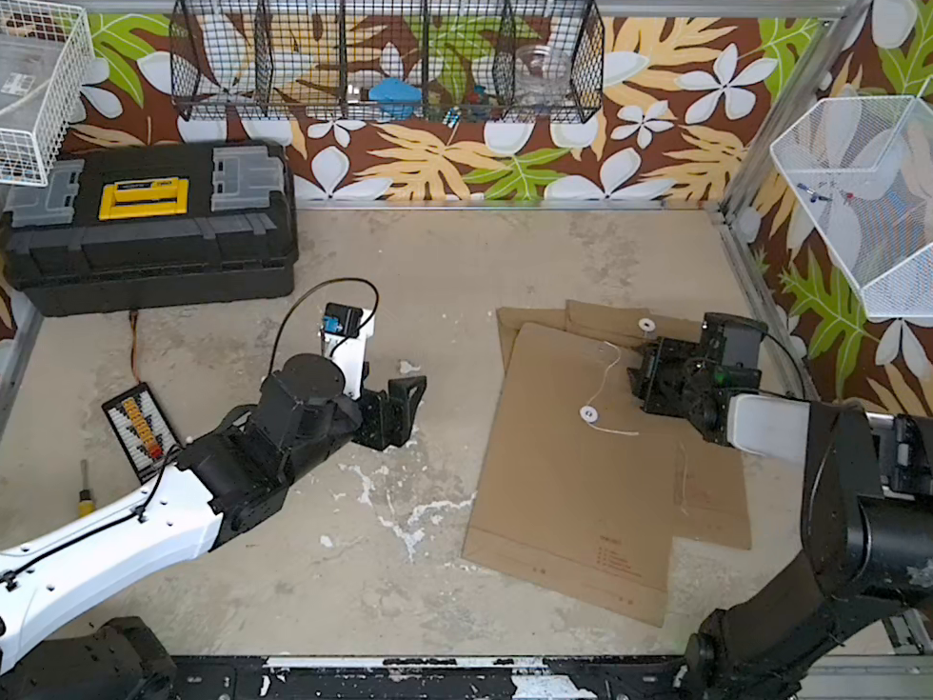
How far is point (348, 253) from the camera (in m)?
1.17
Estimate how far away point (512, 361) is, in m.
1.03
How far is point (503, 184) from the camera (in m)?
1.24
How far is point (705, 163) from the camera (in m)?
1.20
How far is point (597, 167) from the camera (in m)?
1.21
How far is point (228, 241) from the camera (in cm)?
97.3
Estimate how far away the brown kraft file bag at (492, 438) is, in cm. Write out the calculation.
Real size ≈ 34.0 cm
Opposite edges: (463, 554), (521, 323)
Size in the image = sqrt((521 - 463)^2 + (554 - 323)^2) = 238 px
Focal length ≈ 700 px
Distance from the camera = focal length * real size / size in the image = 700 * 34.0 / 238 = 100.0 cm
